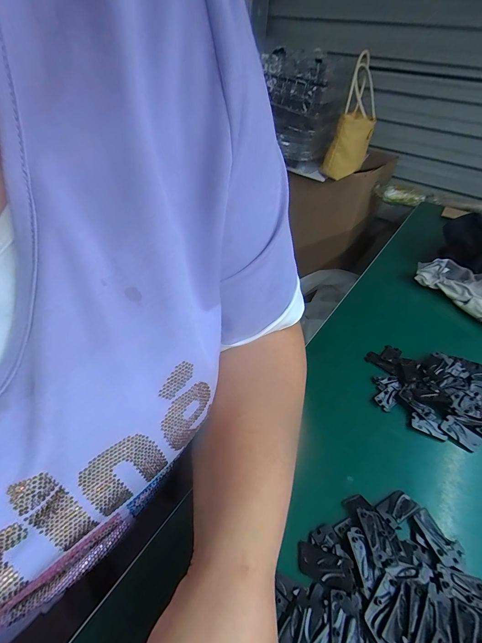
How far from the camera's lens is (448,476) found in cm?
24.7

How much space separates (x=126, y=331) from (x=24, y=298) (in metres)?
0.04

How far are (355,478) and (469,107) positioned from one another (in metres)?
0.89

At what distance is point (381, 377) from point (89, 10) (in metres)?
0.34

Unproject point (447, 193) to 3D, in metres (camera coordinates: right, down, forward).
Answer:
(0.642, -0.398, 0.905)

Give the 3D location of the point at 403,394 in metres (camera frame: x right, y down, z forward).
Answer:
(0.168, 0.075, 0.301)

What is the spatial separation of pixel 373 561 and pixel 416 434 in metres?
0.12

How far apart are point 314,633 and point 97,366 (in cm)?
19.9

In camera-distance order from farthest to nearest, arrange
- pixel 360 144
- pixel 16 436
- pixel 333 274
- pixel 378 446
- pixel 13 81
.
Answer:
1. pixel 333 274
2. pixel 360 144
3. pixel 378 446
4. pixel 16 436
5. pixel 13 81

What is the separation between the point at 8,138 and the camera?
4.19 inches

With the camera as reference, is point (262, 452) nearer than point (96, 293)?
No

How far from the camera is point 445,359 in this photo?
32.7 cm

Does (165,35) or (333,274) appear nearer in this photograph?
(165,35)

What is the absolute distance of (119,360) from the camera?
14.7 cm

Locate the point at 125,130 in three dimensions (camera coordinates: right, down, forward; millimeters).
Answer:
(-48, -78, 120)

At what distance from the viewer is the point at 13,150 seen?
0.11 meters

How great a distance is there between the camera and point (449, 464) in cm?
25.6

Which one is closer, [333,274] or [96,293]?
[96,293]

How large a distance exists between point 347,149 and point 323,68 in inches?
6.90

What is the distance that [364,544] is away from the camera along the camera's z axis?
201mm

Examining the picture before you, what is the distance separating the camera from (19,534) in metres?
0.13

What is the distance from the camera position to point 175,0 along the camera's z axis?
120mm

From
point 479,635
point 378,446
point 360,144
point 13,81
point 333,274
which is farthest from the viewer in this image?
point 333,274
